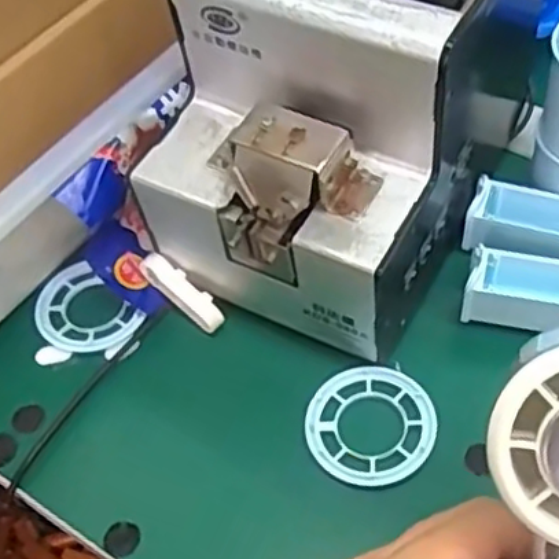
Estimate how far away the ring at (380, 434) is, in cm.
36.9
